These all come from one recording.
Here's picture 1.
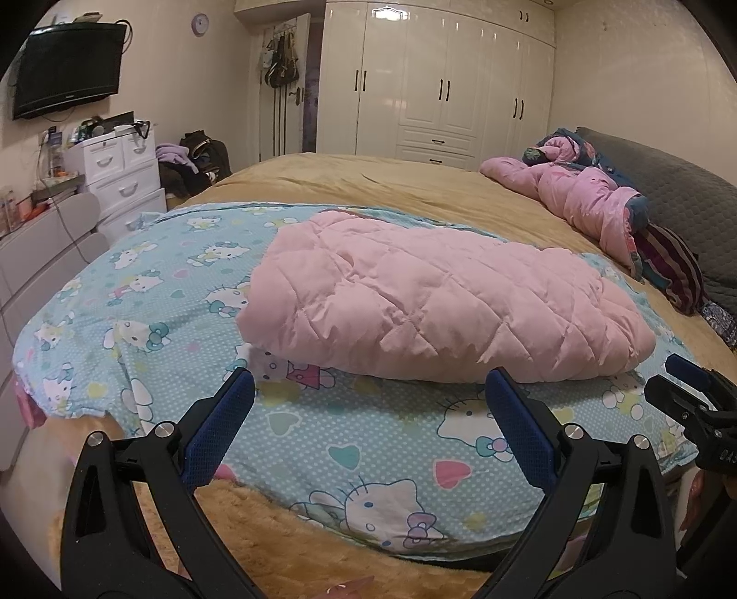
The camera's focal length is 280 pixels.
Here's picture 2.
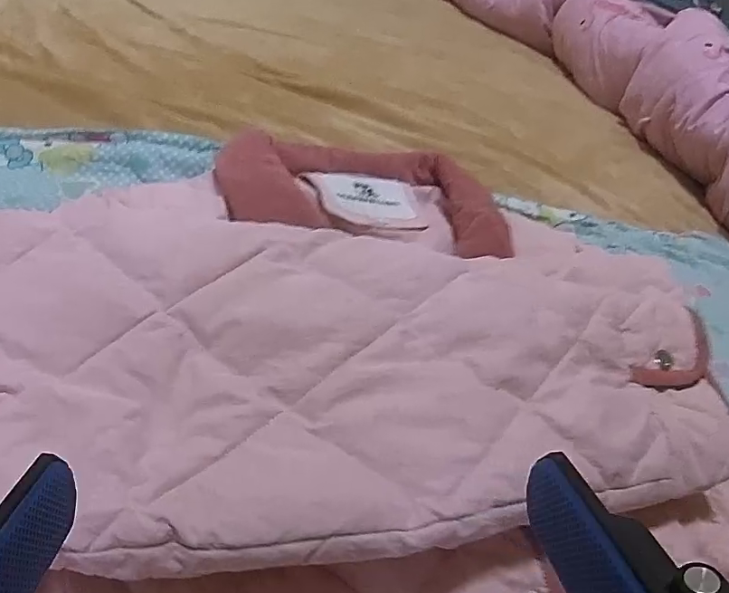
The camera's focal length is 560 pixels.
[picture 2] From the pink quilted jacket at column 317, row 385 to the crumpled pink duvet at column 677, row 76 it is 92cm.
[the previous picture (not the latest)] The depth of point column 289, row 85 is 235cm.
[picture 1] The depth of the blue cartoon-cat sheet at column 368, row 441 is 24cm.
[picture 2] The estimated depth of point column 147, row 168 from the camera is 40cm.
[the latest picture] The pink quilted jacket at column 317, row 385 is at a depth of 23cm.
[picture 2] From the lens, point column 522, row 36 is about 123cm away.
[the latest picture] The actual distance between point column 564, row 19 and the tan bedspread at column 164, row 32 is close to 90cm.
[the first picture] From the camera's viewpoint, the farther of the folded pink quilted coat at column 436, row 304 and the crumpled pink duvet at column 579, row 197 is the crumpled pink duvet.
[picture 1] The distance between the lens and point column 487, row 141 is 239cm.
